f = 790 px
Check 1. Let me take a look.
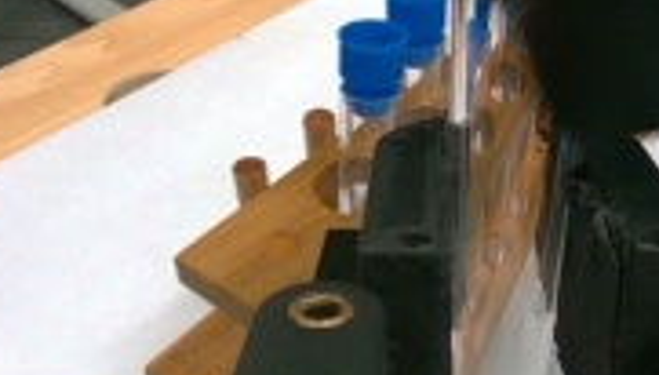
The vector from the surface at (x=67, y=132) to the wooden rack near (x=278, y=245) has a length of 21.1 centimeters.
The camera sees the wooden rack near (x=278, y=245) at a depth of 19.0 centimeters.
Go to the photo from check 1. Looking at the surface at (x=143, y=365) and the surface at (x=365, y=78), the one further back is the surface at (x=143, y=365).
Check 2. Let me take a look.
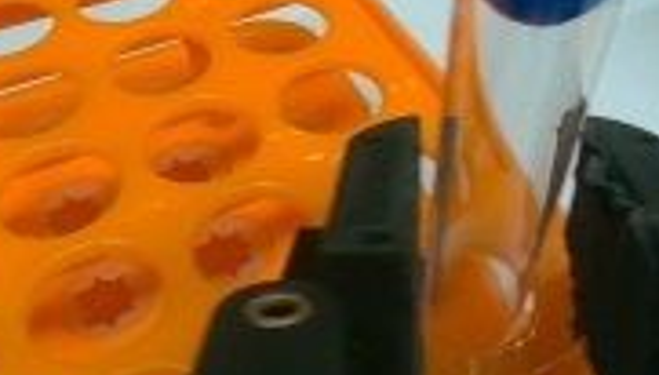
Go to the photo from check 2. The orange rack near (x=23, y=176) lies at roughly 12.9 centimeters from the camera.
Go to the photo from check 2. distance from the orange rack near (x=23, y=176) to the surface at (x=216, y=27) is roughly 4.4 centimeters
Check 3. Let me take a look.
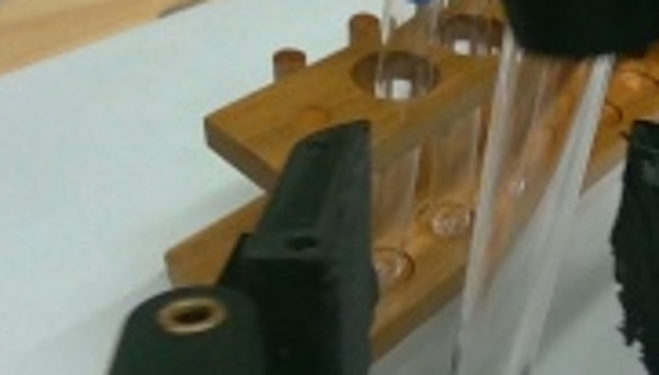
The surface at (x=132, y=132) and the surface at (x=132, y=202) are 4.0 centimeters apart.
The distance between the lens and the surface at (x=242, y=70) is 35.1 centimeters.
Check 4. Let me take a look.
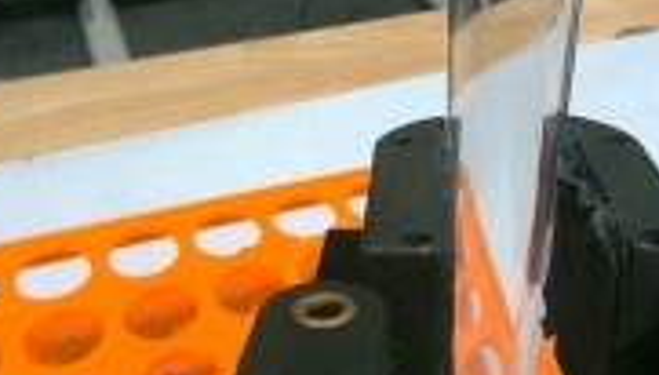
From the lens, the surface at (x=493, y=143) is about 7.3 centimeters away.
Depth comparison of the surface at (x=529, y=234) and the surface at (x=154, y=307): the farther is the surface at (x=154, y=307).
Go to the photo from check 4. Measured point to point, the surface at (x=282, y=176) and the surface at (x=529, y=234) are 24.8 centimeters apart.
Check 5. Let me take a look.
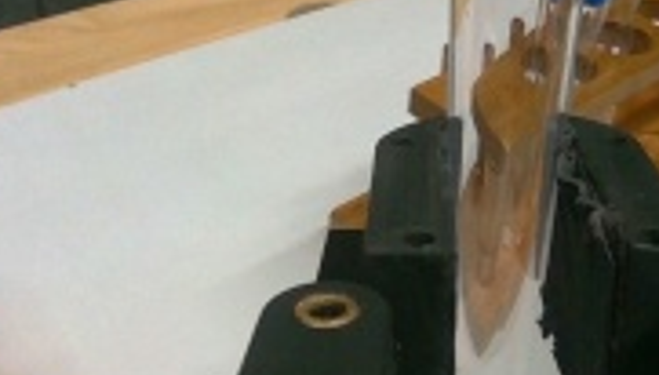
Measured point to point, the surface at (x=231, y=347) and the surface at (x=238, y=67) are 16.3 centimeters apart.
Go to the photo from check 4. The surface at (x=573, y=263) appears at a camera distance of 8.5 centimeters.
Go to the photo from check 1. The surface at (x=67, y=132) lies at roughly 36.9 centimeters from the camera.
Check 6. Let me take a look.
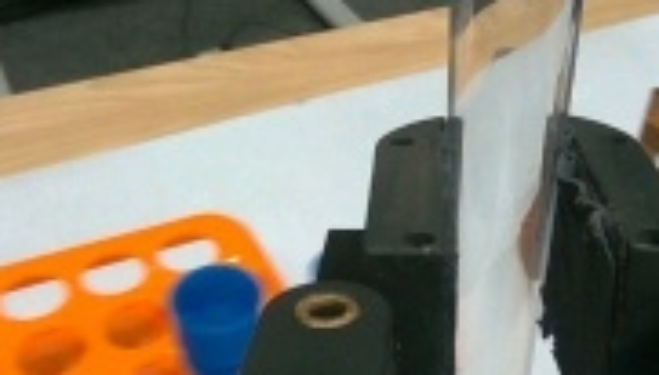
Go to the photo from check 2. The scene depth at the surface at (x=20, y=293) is 11.4 centimeters.
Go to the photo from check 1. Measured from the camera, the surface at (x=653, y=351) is 7.3 centimeters away.
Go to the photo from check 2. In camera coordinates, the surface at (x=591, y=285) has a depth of 8.5 centimeters.
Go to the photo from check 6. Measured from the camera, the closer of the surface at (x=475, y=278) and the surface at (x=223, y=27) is the surface at (x=475, y=278).
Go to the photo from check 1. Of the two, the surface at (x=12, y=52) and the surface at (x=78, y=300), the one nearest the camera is the surface at (x=78, y=300).
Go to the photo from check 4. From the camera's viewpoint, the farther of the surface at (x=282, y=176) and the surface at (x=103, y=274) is the surface at (x=282, y=176).
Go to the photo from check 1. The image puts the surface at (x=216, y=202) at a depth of 33.0 centimeters.
